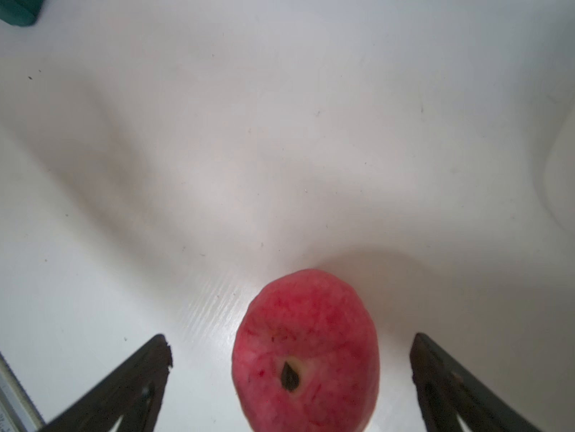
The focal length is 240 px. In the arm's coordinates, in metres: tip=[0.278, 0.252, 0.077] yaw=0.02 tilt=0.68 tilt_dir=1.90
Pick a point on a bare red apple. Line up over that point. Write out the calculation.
Bare red apple: pixel (306, 355)
Spot straight below the gripper: (286, 350)
Offset right in the image: about 0.008 m
Offset up in the image: about -0.001 m
Image right, in the arm's axes = (cos(yaw), sin(yaw)) = (cos(0.02), sin(0.02)) = (1.000, 0.020)
Image up, in the arm's axes = (-sin(yaw), cos(yaw)) = (-0.020, 1.000)
Move = offset right * image right + offset up * image up = 0.008 * (1.000, 0.020) + (-0.001) * (-0.020, 1.000) = (0.008, -0.001) m
Goal = tip + move = (0.278, 0.252) + (0.008, -0.001) = (0.286, 0.251) m
Length of the move = sqrt(0.008^2 + (-0.001)^2) = 0.008 m
Already lined up (within 0.02 m)? 0.008 < 0.02, so yes
